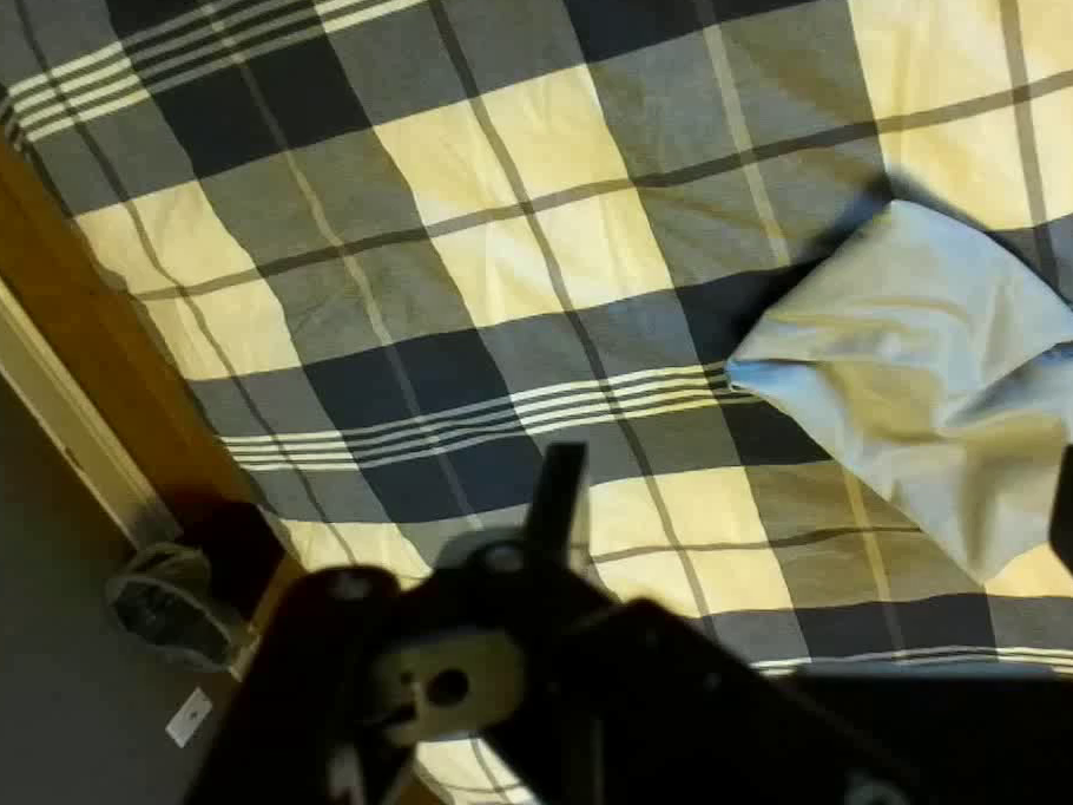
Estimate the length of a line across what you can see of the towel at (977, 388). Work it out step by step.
Real size: about 17.4 cm
Endpoints: (887, 501), (1054, 292)
Size in the image = sqrt((1054 - 887)^2 + (501 - 292)^2) = 268 px
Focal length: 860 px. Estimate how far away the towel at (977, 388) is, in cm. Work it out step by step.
Depth = focal length * real size / size in the image = 860 * 17.4 / 268 = 55.8 cm
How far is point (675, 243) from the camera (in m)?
0.571
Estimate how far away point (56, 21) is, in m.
0.583
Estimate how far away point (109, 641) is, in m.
1.532
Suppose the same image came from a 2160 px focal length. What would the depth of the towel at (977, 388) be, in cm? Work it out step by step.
Depth = focal length * real size / size in the image = 2160 * 17.4 / 268 = 140.2 cm
